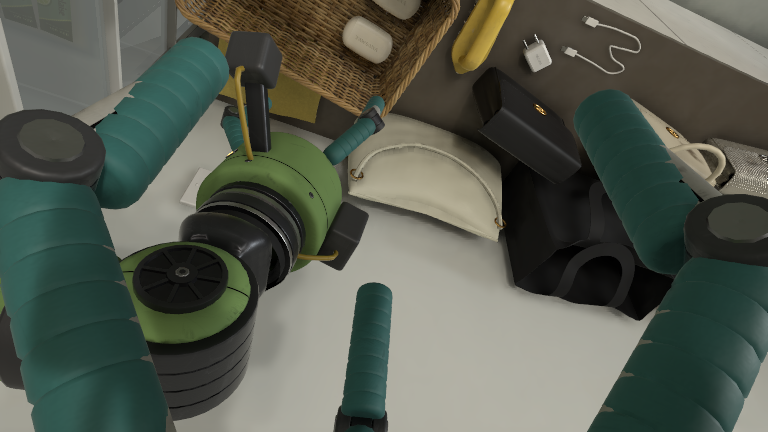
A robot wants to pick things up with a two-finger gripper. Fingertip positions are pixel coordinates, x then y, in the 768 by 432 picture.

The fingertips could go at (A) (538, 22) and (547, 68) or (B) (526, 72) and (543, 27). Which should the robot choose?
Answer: A

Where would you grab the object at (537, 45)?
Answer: [[515, 36], [554, 61]]

